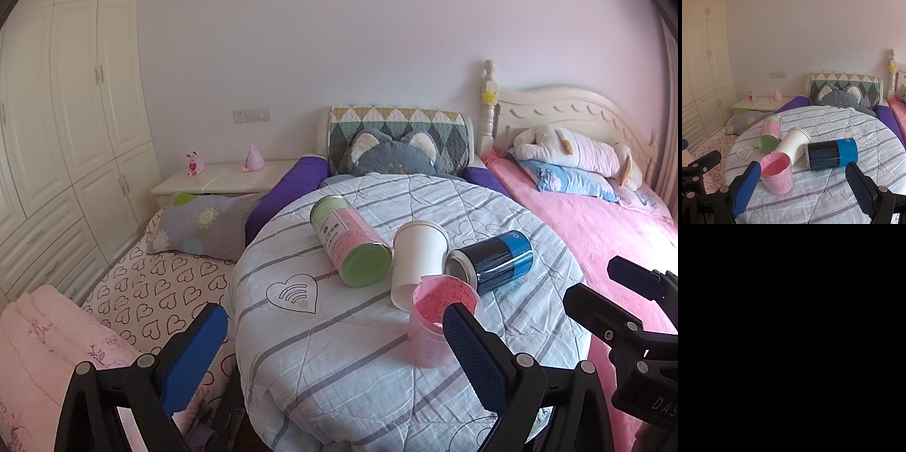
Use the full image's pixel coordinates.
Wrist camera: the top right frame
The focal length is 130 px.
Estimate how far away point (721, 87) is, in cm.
168.6
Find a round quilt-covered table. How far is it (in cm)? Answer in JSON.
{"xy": [826, 216], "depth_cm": 18.5}
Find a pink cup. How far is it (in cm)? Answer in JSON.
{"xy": [777, 175], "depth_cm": 20.5}
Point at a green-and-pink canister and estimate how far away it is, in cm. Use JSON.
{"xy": [771, 134], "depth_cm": 32.8}
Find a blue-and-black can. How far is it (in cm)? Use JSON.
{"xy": [832, 152], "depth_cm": 26.0}
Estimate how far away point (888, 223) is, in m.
0.04
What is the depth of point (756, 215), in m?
0.20
